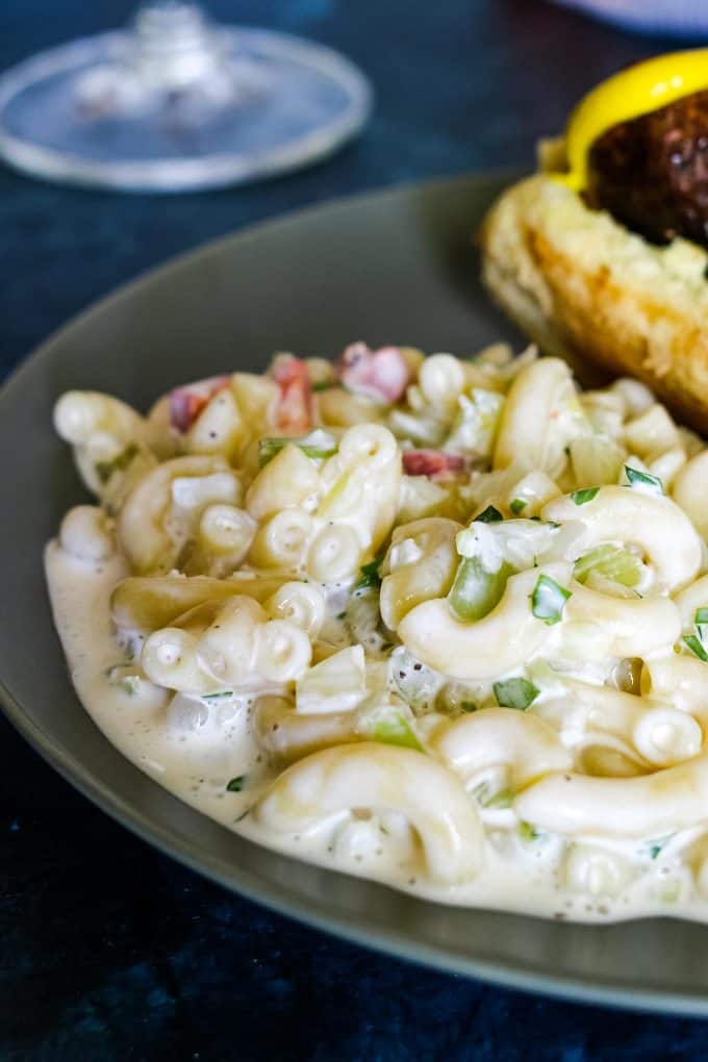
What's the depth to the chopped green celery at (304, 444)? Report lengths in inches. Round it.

12in

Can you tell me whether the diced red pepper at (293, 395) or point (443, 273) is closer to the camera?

The diced red pepper at (293, 395)

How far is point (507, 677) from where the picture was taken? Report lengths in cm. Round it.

27cm

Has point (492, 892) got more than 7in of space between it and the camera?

Yes

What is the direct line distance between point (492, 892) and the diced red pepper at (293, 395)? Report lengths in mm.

100mm

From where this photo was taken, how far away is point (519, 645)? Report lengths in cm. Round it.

26cm

